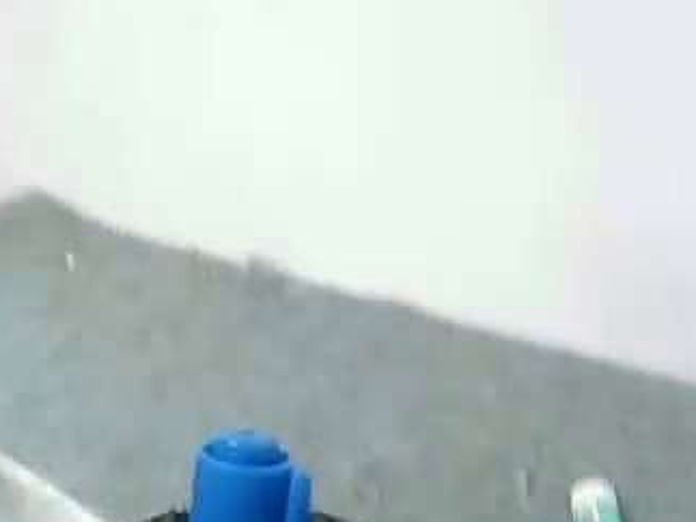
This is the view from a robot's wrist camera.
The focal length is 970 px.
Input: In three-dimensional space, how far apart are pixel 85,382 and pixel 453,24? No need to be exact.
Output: 306 millimeters
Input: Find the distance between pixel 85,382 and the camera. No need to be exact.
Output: 598 millimeters
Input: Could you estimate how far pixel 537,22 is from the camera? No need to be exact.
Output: 521 millimeters
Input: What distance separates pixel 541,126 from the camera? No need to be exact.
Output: 553 millimeters
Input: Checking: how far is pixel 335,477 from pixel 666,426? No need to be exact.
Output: 184 millimeters
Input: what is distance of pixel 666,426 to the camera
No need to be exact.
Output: 534 millimeters
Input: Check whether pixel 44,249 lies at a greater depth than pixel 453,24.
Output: Yes
